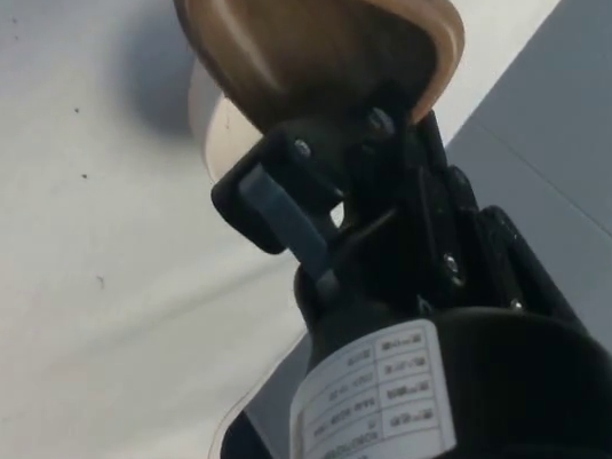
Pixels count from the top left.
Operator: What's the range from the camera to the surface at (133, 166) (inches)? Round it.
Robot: 15 in
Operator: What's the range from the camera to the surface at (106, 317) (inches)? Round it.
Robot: 19 in
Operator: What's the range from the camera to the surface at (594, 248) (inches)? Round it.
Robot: 31 in
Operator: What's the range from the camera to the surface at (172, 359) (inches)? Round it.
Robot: 22 in
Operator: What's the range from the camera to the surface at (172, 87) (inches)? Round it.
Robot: 14 in
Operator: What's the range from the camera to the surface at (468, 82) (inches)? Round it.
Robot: 21 in
